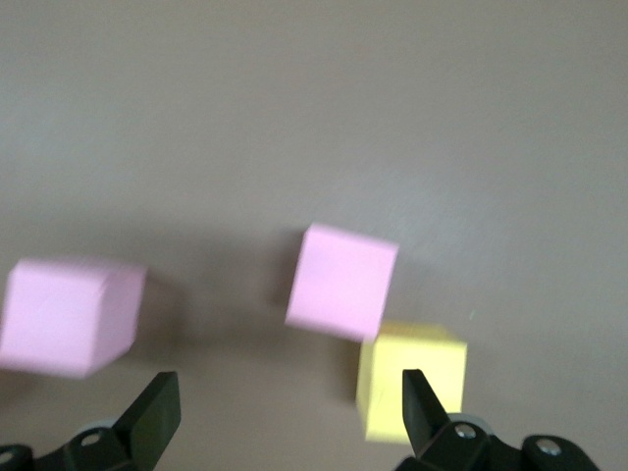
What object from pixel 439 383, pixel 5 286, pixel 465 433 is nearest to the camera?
pixel 465 433

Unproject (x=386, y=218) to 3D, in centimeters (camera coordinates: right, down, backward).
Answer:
(5.5, -1.5, -29.8)

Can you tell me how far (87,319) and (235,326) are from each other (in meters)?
0.10

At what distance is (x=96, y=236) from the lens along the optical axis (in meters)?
0.30

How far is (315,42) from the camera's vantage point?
298mm

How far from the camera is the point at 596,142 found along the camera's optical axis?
11.76 inches

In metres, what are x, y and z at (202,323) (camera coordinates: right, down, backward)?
(-0.089, 0.067, -0.297)

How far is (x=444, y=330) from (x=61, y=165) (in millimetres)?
328

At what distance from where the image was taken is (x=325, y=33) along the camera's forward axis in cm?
29.8

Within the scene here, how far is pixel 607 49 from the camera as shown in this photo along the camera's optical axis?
0.30 metres

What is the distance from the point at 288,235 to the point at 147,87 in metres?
0.16

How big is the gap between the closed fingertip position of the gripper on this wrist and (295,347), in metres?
0.14

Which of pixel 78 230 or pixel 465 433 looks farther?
pixel 78 230

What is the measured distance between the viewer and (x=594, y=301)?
298mm

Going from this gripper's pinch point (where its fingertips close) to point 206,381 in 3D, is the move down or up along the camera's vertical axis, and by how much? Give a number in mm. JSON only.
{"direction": "down", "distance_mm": 53}

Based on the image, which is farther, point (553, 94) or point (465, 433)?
point (553, 94)

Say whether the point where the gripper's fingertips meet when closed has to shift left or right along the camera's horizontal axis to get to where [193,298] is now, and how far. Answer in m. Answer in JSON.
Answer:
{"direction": "left", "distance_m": 0.085}

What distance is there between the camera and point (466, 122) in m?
0.30

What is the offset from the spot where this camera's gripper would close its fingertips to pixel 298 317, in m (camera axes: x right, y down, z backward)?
(0.000, -0.009, -0.077)

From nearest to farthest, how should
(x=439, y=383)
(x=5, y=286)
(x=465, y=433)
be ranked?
(x=465, y=433), (x=439, y=383), (x=5, y=286)

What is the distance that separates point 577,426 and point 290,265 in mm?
259

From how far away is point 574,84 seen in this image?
0.30 meters

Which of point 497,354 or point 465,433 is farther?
point 497,354

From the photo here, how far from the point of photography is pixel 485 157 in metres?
0.30

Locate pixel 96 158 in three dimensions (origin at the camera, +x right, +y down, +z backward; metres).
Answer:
(-0.173, -0.062, -0.297)

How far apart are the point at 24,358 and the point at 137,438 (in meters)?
0.18

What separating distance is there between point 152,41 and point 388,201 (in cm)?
22.5
